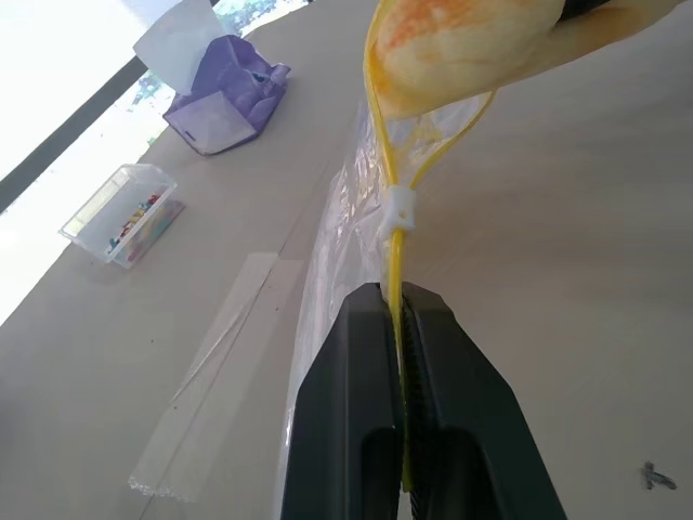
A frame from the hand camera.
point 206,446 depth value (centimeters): 22
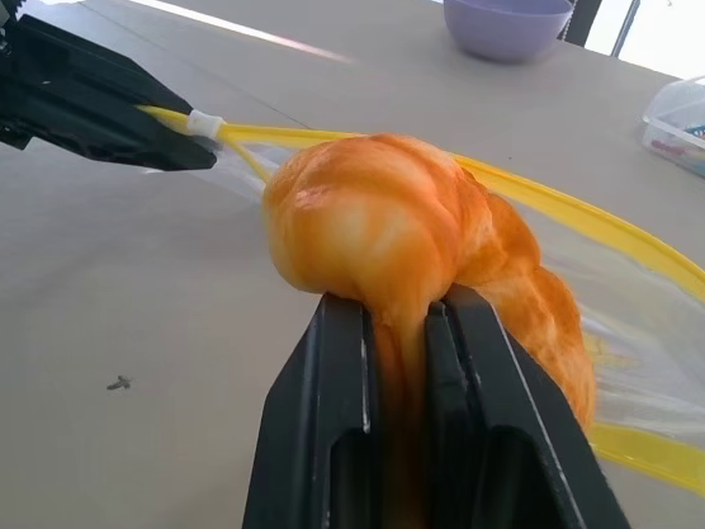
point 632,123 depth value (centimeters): 44
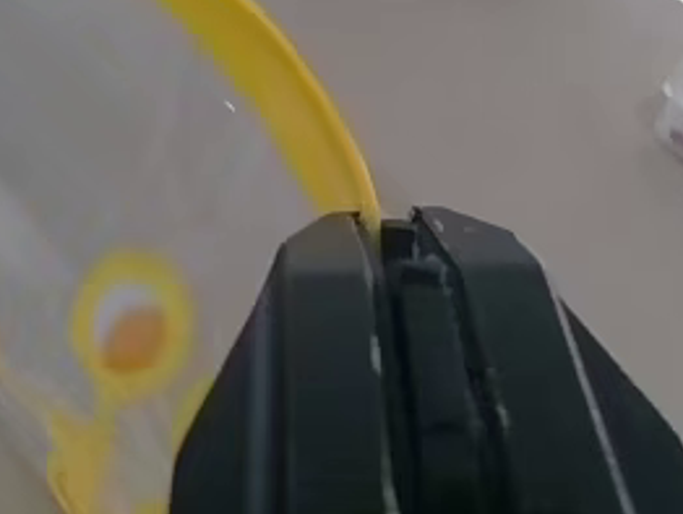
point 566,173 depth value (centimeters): 41
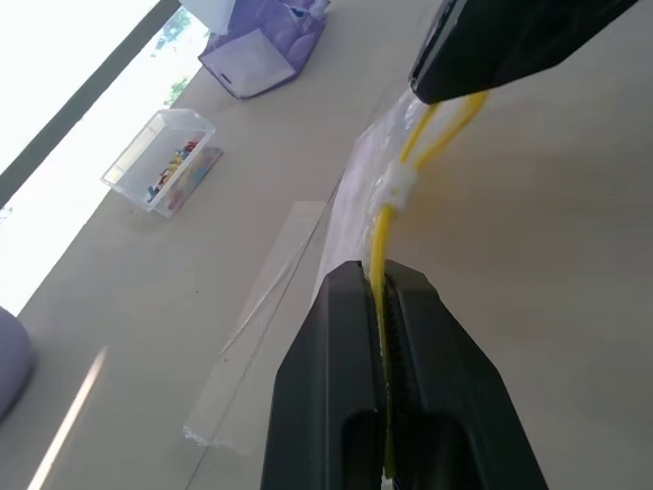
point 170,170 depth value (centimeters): 44
